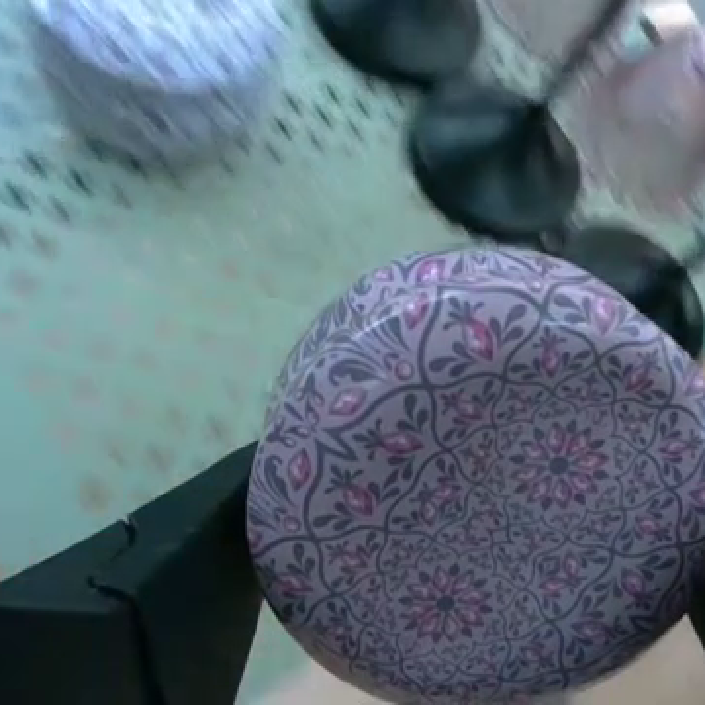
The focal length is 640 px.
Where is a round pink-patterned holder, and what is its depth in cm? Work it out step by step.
Position in the image: (494, 470)
Edges: (279, 382), (694, 590)
Apparent span = sqrt((694 - 279)**2 + (590 - 382)**2) = 464 px
Actual span ~ 6.1 cm
Distance = focal length * actual span / apparent span = 640 * 6.1 / 464 = 8.4 cm
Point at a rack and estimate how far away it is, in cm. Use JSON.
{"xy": [12, 335], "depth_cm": 15.7}
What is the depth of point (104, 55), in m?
0.15
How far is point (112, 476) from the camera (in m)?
0.15
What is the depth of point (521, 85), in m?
0.26
